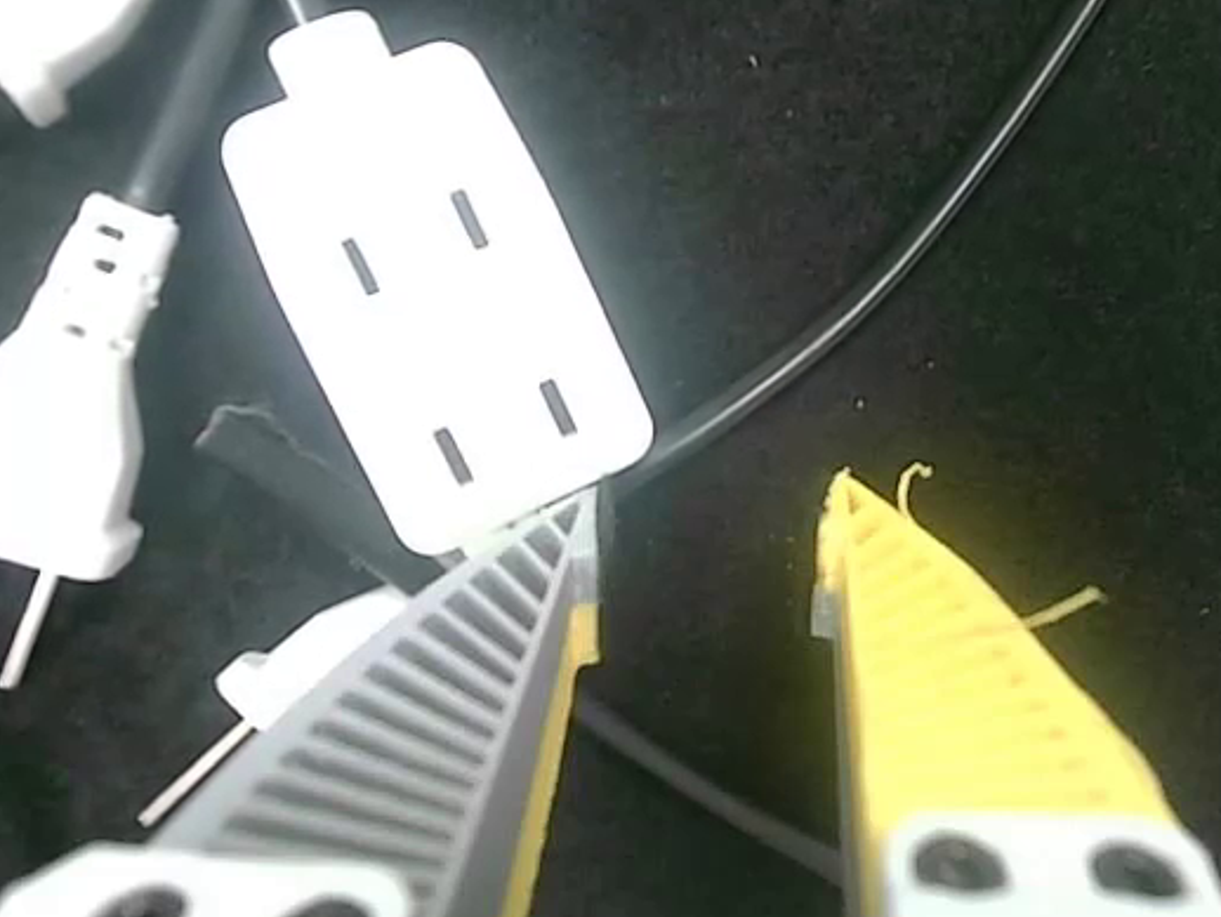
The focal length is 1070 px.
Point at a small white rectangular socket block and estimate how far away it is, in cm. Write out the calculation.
Pixel: (420, 258)
Edge pixels: (304, 27), (543, 504)
Size in the image = sqrt((543 - 304)^2 + (504 - 27)^2) = 534 px
Actual size ≈ 5.5 cm
Distance from the camera = focal length * actual size / size in the image = 1070 * 5.5 / 534 = 11.0 cm
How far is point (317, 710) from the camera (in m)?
0.09
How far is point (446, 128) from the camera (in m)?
0.11
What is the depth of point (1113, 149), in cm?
14.8
